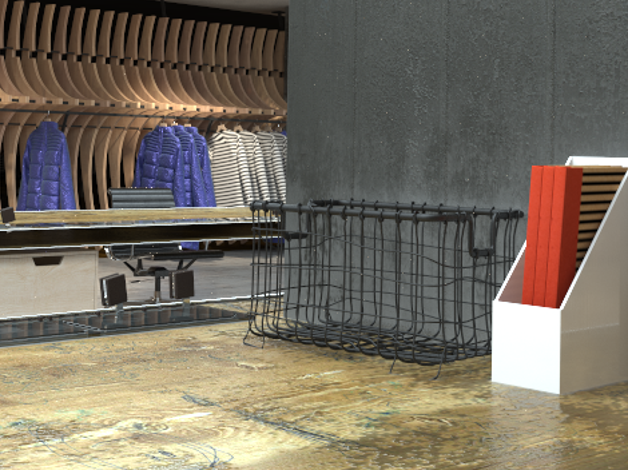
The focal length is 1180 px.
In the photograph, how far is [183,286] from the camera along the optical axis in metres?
2.75

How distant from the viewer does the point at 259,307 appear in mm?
2902

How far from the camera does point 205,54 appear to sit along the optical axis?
42.7 ft

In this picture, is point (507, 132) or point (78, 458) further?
point (507, 132)

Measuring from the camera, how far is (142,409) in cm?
175

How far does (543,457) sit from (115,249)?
5.99m

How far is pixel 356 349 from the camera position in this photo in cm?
222

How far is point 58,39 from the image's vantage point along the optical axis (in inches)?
454

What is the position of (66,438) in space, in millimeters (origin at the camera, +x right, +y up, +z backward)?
(-324, -266, -1555)

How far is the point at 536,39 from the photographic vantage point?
227cm

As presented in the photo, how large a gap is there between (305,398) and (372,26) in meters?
0.97

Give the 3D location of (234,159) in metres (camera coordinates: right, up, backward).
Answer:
(-0.81, 0.77, -12.10)

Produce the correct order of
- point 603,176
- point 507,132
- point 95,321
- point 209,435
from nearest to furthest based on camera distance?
point 209,435
point 603,176
point 507,132
point 95,321

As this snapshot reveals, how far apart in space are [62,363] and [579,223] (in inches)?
35.9

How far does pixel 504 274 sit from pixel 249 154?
1012cm

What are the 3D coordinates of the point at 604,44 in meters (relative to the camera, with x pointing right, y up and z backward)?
(0.52, 0.34, -2.18)

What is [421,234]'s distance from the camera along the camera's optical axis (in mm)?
2438

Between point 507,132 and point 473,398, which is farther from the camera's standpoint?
point 507,132

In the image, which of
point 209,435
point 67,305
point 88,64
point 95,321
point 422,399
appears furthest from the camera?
point 88,64

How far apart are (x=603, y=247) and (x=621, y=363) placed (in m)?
0.21

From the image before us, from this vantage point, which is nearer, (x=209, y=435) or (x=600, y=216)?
(x=209, y=435)

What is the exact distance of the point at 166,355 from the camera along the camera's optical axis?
7.20ft

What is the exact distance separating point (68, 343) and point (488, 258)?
804mm
